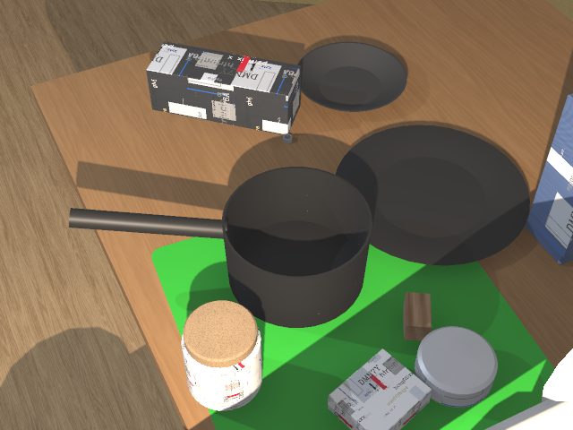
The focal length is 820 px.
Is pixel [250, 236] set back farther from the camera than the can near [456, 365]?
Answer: Yes.
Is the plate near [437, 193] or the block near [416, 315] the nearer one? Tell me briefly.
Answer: I'd say the block.
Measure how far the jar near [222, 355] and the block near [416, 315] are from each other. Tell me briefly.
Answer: 9.4in or so.
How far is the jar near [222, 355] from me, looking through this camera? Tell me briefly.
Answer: The jar near [222, 355] sits about 31.7in away.
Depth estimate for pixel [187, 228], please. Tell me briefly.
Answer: 36.1in, roughly.
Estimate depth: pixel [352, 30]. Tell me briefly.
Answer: I'd say 52.6in.
